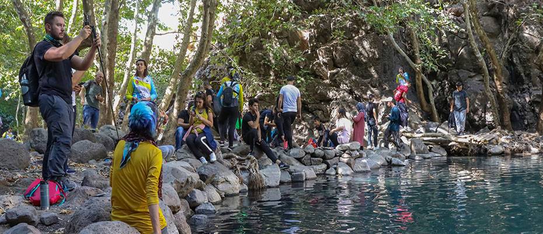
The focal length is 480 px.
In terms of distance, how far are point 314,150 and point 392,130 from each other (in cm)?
473

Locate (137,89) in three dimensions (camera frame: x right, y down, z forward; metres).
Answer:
(-2.35, -0.48, 8.37)

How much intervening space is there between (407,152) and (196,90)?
782cm

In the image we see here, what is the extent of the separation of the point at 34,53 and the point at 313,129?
18.5 meters

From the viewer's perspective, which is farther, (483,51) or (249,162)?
(483,51)

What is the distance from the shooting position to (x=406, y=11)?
1553cm

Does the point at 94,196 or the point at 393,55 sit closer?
the point at 94,196

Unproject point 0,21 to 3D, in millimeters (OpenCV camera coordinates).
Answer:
(-11189, -3947, 19703)

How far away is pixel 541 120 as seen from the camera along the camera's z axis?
1892 centimetres

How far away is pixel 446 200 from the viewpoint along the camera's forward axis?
7.46m

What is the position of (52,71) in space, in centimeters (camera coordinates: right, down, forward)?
(-231, -48, 502)

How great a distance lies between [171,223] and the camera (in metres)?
4.66

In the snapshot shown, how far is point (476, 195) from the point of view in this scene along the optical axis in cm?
777

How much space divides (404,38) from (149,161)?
71.8 ft

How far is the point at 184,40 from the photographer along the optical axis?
587 inches

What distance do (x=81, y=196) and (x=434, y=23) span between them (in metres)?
17.5

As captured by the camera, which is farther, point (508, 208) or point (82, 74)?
point (508, 208)

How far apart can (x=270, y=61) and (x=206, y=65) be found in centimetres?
335

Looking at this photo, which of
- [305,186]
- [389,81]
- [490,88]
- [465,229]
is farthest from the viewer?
[389,81]

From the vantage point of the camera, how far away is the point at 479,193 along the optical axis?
26.0ft

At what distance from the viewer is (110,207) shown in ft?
14.8

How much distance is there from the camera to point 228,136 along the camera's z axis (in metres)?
12.4

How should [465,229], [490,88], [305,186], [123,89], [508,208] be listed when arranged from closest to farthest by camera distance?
[465,229], [508,208], [305,186], [123,89], [490,88]
